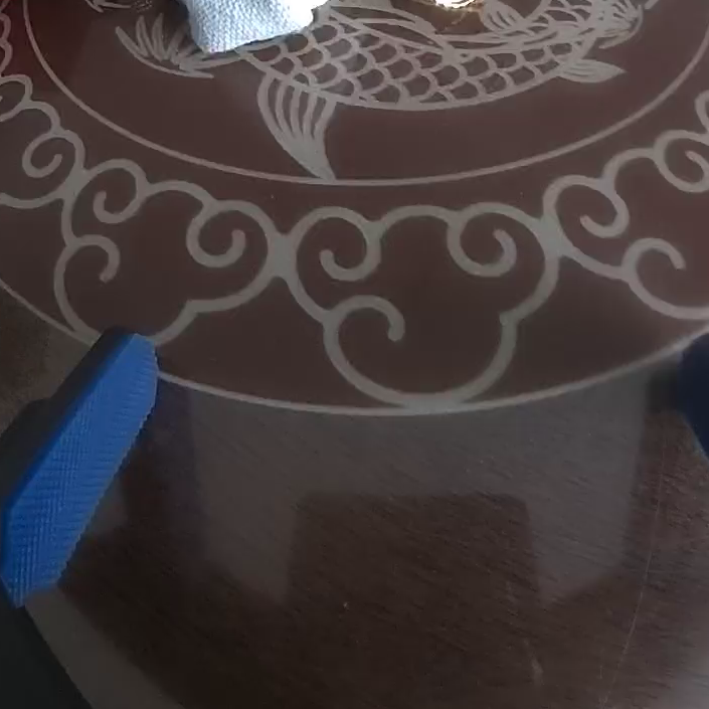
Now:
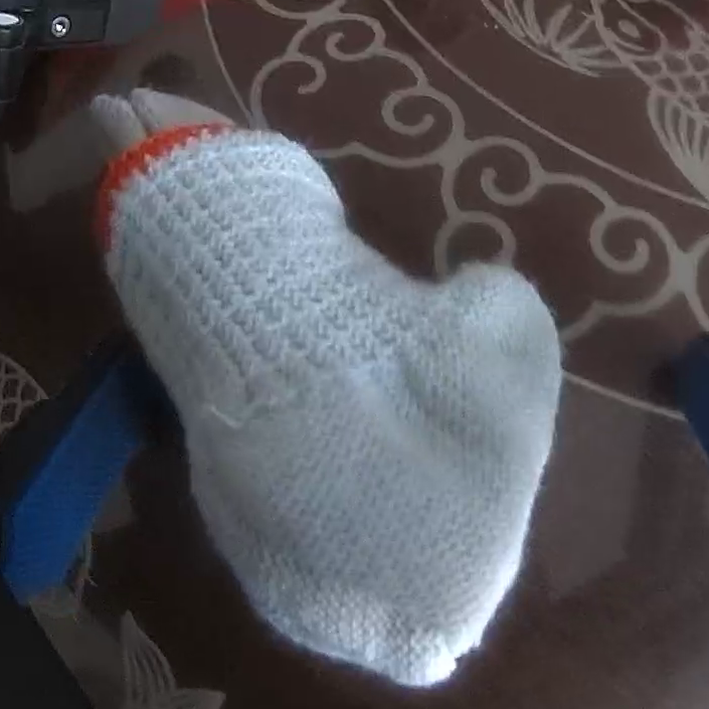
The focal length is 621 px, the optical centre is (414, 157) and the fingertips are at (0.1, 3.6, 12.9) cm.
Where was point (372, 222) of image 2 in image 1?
[5, 266]
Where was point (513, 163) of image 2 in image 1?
[122, 182]
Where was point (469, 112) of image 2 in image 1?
[89, 142]
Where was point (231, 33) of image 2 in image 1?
out of view
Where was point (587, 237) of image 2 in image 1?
[184, 239]
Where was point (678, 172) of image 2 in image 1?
[284, 153]
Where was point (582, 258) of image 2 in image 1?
[180, 261]
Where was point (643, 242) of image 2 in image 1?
[239, 233]
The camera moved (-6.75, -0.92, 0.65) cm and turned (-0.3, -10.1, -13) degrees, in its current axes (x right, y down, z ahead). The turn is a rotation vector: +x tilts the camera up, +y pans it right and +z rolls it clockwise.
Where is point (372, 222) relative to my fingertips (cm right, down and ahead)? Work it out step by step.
In image 1: (5, 266)
Lens distortion: too large to triangulate
Depth by eye ≈ 13.3 cm
Right of the camera = (x - centre x) × depth / focal length = (372 - 414) × 13.3 / 621 = -0.9 cm
Down from the camera = (y - centre y) × depth / focal length = (222 - 157) × 13.3 / 621 = 1.4 cm
From the fingertips = (right, down, depth) - fingertips = (-0.9, 1.4, 13.3) - (0.1, 3.6, 12.9) = (-1.0, -2.2, 0.4) cm
Between the fingers? no
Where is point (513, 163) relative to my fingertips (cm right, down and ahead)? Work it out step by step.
In image 1: (122, 182)
Lens distortion: too large to triangulate
Depth by eye ≈ 14.1 cm
Right of the camera = (x - centre x) × depth / focal length = (513 - 414) × 14.1 / 621 = 2.2 cm
Down from the camera = (y - centre y) × depth / focal length = (163 - 157) × 14.1 / 621 = 0.1 cm
From the fingertips = (right, down, depth) - fingertips = (2.2, 0.1, 14.1) - (0.1, 3.6, 12.9) = (2.1, -3.5, 1.2) cm
Between the fingers? no
